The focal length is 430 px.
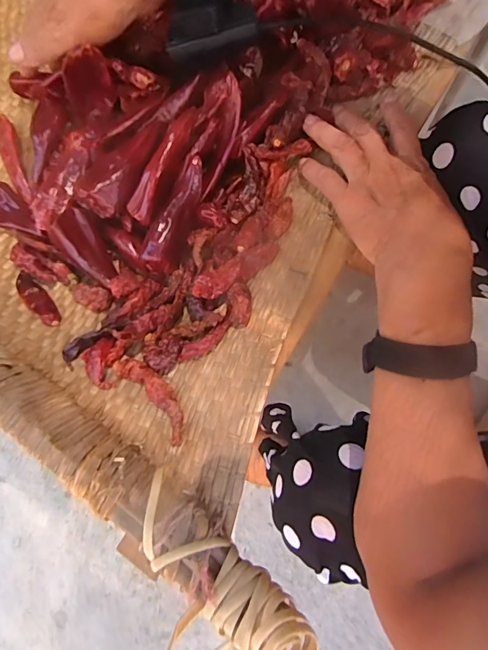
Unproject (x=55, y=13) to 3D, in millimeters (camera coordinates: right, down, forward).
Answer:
(-136, -225, 309)

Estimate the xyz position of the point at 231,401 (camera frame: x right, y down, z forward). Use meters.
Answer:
(-0.008, 0.049, 0.275)

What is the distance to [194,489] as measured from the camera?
0.25 m

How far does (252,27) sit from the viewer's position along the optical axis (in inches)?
12.04

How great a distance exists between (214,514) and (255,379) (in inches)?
3.33

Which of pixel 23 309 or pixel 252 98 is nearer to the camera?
pixel 23 309

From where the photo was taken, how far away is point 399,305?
0.28 m

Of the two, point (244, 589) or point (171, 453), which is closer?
point (244, 589)

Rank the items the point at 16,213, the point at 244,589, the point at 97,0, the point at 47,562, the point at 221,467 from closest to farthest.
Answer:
the point at 244,589 → the point at 221,467 → the point at 97,0 → the point at 16,213 → the point at 47,562

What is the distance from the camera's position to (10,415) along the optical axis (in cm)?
25.3

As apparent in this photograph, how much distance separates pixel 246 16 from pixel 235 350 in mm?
246

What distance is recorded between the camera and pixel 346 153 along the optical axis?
31.9 cm

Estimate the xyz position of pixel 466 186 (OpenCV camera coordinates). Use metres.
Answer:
(0.205, -0.128, 0.394)

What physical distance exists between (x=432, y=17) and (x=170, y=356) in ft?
1.27

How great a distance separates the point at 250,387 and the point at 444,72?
12.83 inches

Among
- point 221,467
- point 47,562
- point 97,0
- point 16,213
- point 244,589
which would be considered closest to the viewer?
point 244,589

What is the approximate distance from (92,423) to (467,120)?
15.99 inches

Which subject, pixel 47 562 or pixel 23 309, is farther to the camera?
pixel 47 562

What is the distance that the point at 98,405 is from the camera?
0.29 metres

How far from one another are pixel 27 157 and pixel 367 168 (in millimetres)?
308

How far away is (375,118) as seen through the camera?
0.36 metres

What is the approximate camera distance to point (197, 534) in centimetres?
22.7

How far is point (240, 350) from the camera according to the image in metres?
0.29
